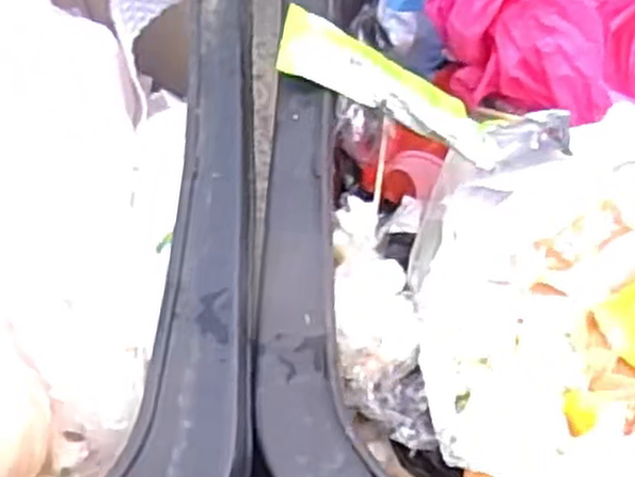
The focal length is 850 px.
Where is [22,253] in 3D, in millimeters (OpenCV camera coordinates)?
(-261, 14, 748)

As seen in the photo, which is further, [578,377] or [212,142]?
[578,377]

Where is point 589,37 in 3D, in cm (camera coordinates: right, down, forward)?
(18.8, -13.8, 59.0)

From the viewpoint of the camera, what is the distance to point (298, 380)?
0.423 metres

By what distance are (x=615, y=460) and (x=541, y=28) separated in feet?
0.973

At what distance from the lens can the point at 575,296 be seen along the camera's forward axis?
56.2cm

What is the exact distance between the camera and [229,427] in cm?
38.6

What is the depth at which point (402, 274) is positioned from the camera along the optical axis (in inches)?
24.47

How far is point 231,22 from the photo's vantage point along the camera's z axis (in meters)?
0.540

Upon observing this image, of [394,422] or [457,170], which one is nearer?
[394,422]

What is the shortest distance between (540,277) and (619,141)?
10.6 cm

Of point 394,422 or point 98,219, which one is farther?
point 98,219

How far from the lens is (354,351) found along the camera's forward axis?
54.8 centimetres

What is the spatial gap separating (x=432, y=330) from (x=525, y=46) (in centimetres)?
21.3

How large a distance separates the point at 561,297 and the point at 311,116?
20.8 cm

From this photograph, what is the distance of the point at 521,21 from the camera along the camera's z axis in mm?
599

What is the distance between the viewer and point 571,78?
60.3 centimetres

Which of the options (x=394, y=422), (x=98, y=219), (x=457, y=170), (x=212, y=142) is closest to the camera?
(x=212, y=142)

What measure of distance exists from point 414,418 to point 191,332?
0.192 m

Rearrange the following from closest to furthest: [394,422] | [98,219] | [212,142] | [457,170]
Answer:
[212,142], [394,422], [457,170], [98,219]

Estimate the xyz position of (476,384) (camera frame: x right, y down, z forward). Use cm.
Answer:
(10.4, 9.6, 55.4)

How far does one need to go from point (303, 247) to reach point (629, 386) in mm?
234

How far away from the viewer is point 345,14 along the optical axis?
0.742 meters
